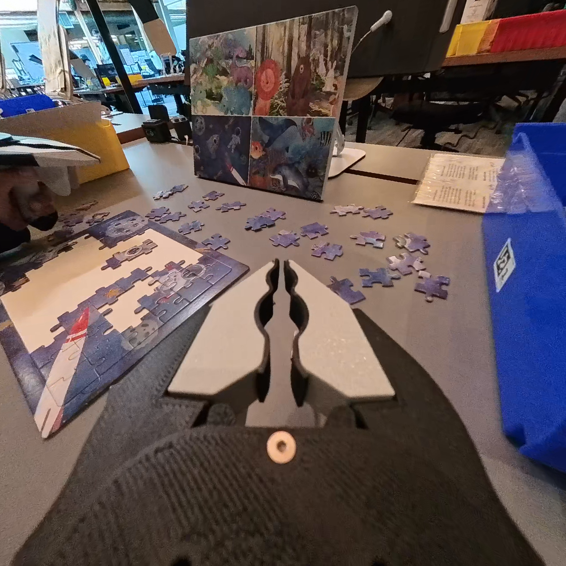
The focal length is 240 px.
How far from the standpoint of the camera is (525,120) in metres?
2.647

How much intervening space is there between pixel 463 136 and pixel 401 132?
66.8 centimetres

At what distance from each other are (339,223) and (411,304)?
0.160 metres

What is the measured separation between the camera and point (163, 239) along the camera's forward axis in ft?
1.165

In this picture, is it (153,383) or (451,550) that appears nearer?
(451,550)

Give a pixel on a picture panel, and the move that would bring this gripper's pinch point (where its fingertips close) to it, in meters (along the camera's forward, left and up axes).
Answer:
[263,101], offset (0.225, 0.031, 0.274)

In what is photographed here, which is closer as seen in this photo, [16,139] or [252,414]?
[252,414]

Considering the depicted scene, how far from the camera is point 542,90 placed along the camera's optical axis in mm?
1106

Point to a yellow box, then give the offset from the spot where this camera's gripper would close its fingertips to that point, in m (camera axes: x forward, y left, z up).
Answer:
(101,146), offset (0.394, 0.418, 0.299)

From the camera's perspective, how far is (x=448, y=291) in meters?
0.234

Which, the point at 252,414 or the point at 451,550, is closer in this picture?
the point at 451,550

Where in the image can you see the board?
(76, 269)

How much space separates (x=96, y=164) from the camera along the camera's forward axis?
561 mm

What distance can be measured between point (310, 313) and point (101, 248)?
38.8 centimetres

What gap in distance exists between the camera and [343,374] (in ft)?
0.227

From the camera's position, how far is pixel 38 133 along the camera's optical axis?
45.1 centimetres

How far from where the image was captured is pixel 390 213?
0.343 m

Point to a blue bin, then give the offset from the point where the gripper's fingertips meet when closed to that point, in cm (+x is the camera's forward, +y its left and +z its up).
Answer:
[533, 276], offset (-0.1, -15.9, -1.0)

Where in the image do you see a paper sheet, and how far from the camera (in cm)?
(459,183), 38.6 cm

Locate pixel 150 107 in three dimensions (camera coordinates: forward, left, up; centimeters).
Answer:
(75.7, 42.1, 56.0)

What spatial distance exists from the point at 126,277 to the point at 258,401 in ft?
0.769

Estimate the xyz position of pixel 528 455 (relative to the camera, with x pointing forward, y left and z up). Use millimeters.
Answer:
(123, -127, -89)
